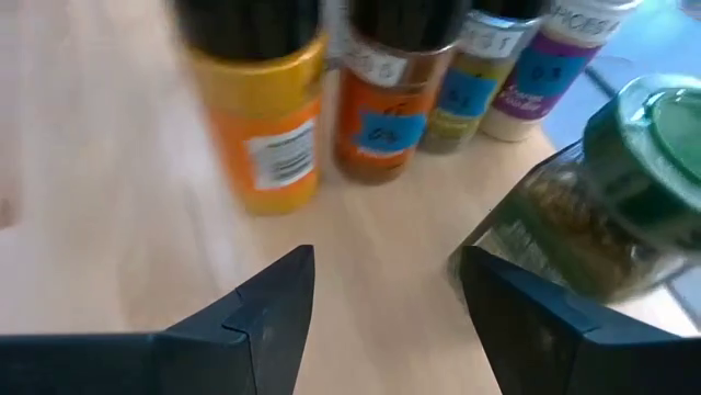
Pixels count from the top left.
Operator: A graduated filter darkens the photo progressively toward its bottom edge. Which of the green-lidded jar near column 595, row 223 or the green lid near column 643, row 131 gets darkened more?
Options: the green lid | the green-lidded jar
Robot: the green-lidded jar
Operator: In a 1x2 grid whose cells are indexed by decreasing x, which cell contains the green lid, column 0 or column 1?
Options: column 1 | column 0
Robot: column 0
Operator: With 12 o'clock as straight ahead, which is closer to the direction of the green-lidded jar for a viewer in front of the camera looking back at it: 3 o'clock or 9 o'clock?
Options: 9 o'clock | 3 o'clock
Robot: 9 o'clock
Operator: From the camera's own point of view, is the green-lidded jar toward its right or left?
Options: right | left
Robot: right
